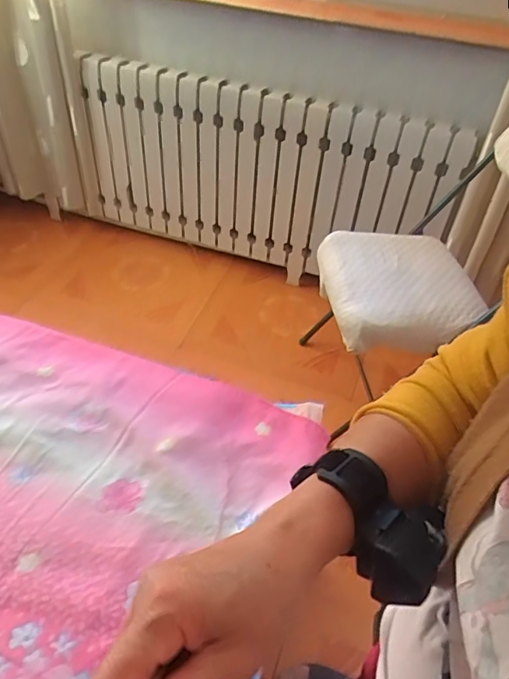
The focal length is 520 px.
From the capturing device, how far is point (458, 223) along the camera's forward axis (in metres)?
1.57

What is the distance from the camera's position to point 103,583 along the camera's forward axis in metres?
0.73

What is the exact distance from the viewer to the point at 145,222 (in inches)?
82.28

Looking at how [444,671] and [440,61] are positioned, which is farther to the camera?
[440,61]

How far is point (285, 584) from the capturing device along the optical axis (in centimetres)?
25.7

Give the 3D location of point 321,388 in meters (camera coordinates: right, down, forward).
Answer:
(0.214, 0.157, 1.669)

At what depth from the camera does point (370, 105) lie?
153.6 centimetres

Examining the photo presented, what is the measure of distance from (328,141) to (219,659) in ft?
5.12

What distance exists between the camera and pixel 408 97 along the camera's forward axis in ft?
4.94

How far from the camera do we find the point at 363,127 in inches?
61.16

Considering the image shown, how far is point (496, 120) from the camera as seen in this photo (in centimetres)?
137.0

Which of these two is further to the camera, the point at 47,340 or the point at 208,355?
the point at 208,355

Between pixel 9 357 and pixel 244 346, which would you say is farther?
pixel 244 346

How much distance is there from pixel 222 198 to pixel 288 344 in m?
0.55

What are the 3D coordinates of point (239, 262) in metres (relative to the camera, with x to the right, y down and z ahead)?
(-0.058, -0.294, 1.988)

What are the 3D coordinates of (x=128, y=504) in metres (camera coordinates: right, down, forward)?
(-0.194, 0.254, 0.810)

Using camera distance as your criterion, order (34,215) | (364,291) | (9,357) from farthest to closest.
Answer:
1. (34,215)
2. (364,291)
3. (9,357)

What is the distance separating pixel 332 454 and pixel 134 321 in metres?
1.50

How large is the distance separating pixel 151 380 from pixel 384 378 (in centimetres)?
89.7

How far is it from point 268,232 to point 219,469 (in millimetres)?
1142

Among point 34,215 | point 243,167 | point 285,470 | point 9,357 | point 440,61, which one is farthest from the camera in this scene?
point 34,215

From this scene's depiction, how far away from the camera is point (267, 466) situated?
0.88 metres

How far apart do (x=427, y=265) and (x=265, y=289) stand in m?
0.69
